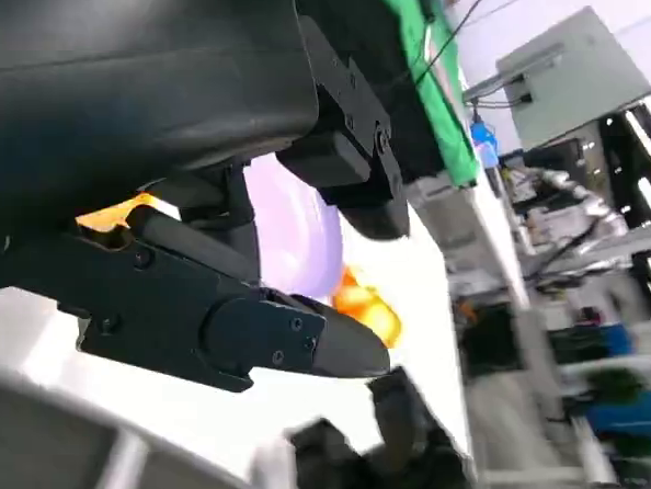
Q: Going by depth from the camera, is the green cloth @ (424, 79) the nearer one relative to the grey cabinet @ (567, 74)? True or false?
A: True.
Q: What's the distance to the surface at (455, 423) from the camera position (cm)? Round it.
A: 65 centimetres.
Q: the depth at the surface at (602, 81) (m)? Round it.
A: 1.26 metres.
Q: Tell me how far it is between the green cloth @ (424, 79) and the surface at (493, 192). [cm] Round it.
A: 78 centimetres.
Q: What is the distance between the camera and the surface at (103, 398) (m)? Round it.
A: 0.22 metres.
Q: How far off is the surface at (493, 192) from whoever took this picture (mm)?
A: 1557 millimetres.
